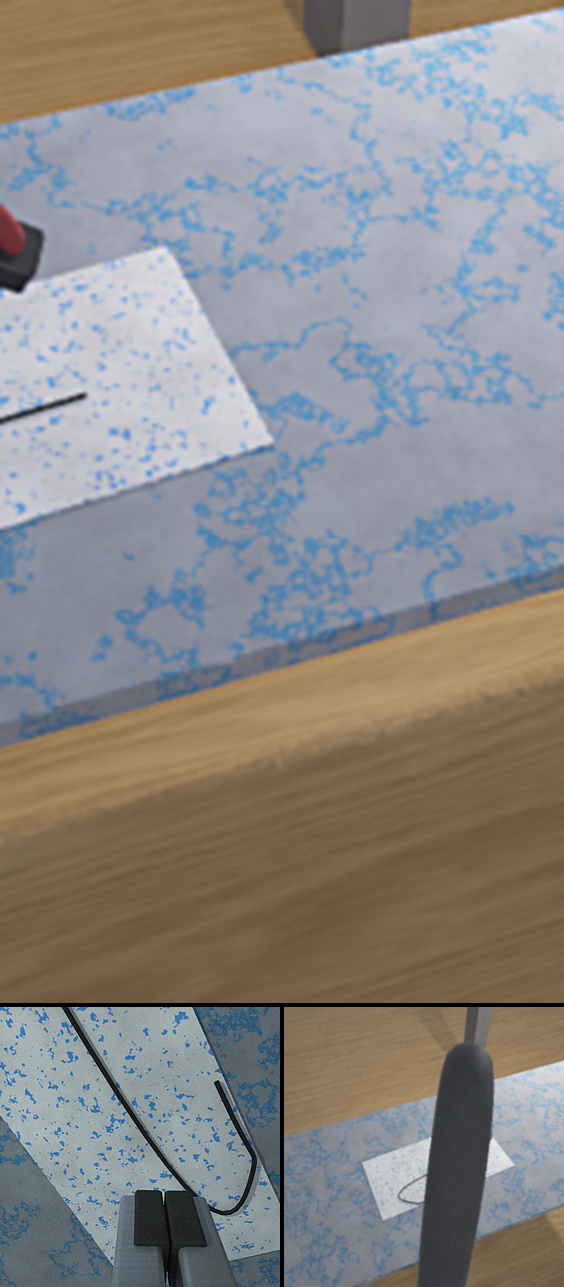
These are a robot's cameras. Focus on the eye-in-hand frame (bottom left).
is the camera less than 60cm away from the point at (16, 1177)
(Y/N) Y
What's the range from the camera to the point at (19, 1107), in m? around 0.277m
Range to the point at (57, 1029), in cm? around 23.6cm
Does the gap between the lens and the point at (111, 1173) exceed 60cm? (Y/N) N
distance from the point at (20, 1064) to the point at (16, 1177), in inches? around 5.1in
